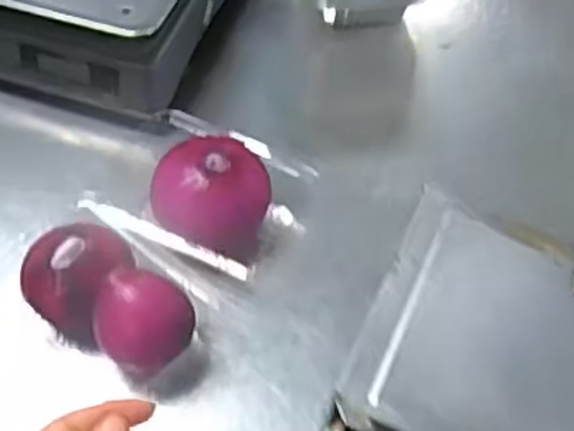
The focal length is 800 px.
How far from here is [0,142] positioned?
2.519 ft

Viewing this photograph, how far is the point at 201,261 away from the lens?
67.7 cm

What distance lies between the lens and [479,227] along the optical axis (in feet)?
1.736

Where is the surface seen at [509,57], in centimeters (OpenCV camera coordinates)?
(25.0, -17.7, 88.6)

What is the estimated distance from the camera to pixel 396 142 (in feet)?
2.629

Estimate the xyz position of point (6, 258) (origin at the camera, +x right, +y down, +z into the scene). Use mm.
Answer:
(-232, 36, 673)

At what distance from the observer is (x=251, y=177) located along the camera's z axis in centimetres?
68.8

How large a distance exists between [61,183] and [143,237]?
122 millimetres

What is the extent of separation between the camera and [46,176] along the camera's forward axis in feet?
2.470

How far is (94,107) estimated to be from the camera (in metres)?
0.767

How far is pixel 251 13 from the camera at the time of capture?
37.70 inches

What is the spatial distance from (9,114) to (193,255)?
26.0 cm

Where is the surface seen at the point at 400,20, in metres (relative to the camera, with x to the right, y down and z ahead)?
(0.129, -0.220, 0.899)

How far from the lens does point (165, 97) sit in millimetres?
767
